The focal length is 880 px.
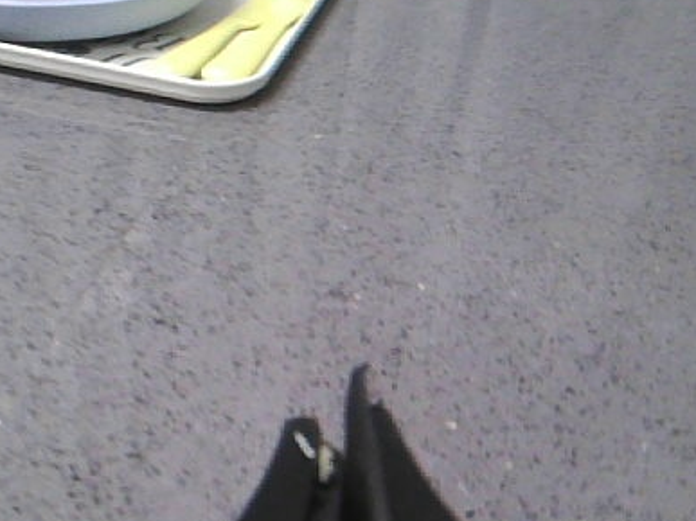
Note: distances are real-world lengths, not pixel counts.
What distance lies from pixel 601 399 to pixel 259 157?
0.613ft

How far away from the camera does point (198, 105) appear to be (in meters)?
0.434

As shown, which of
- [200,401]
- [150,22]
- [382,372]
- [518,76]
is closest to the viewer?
[200,401]

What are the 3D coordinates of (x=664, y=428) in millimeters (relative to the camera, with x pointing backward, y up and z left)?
(-280, -52, -98)

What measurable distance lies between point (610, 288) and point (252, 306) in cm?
13.8

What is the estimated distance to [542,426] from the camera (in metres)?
0.274

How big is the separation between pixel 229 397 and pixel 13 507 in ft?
0.223

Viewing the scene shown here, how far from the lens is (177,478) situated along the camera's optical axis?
0.788 feet

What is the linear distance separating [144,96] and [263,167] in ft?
0.287

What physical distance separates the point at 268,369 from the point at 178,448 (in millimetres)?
43

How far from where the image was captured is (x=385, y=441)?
10.3 cm

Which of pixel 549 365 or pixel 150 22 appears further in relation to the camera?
pixel 150 22

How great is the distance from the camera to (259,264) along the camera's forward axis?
1.074ft

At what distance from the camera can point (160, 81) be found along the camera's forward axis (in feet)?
1.385

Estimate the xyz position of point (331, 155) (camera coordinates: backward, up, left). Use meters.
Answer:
(-0.408, 0.049, 0.008)

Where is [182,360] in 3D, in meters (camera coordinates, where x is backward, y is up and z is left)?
(-0.280, -0.032, 0.052)

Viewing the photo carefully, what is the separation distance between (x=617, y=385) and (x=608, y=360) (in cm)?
1.3

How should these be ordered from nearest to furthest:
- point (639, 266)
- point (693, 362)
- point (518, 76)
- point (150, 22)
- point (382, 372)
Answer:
point (382, 372), point (693, 362), point (639, 266), point (150, 22), point (518, 76)

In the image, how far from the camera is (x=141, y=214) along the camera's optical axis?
34.6 centimetres

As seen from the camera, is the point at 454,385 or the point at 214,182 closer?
the point at 454,385

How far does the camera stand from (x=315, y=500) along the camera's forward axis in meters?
0.091

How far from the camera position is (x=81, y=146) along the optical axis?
15.15 inches

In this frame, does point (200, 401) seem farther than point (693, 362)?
No
